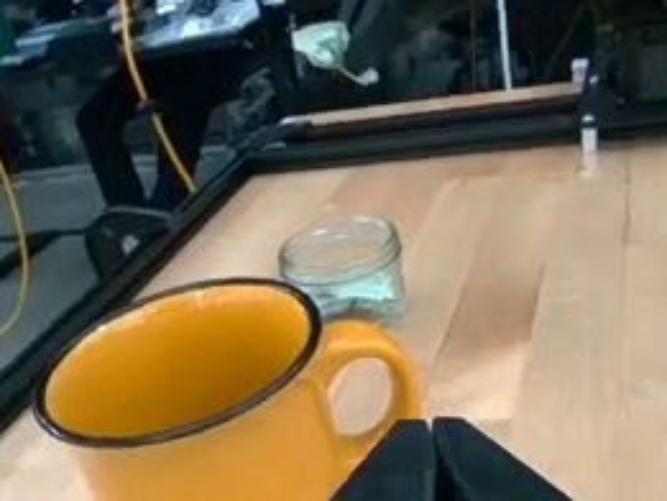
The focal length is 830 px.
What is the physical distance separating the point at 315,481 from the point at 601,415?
0.480 feet

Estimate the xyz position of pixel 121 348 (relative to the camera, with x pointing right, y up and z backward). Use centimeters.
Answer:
(-9.0, -4.2, -34.8)

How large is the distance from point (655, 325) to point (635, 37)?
30.3 cm

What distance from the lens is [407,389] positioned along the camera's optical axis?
0.341 meters

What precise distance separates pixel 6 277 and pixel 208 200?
2.773 m

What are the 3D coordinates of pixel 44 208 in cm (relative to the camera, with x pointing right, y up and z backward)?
(-130.3, 18.6, -375.1)

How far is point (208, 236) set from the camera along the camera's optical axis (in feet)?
2.252

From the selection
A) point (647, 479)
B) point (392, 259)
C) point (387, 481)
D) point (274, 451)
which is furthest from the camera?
point (392, 259)

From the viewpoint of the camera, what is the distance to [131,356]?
0.350m

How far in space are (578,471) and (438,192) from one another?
0.348 m

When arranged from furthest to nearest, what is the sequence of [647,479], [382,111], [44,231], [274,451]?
1. [44,231]
2. [382,111]
3. [647,479]
4. [274,451]

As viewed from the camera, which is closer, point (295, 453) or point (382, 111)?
point (295, 453)

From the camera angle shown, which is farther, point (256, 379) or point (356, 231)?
point (356, 231)

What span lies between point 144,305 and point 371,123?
506mm

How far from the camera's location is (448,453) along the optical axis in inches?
3.64

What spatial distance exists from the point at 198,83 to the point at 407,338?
7.465ft

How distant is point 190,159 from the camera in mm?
2556

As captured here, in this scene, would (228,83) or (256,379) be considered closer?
(256,379)

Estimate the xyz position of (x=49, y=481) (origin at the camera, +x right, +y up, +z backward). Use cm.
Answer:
(-14.7, -12.0, -41.9)

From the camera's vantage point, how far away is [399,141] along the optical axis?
76.4 cm

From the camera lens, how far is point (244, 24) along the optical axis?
7.043 feet

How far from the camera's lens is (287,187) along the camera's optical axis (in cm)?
75.1

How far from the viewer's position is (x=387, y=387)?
428mm
